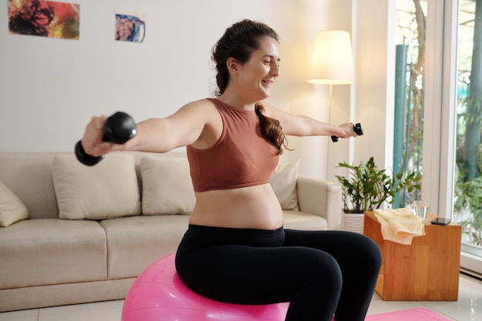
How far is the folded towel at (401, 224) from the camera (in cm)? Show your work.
Edges: (377, 221), (424, 221)
Physical size ≈ 25.8 cm
Size in the image = 424 - 377 = 47 px
Focal length ≈ 480 px
Depth = focal length · physical size / size in the image = 480 · 25.8 / 47 = 263.5 cm
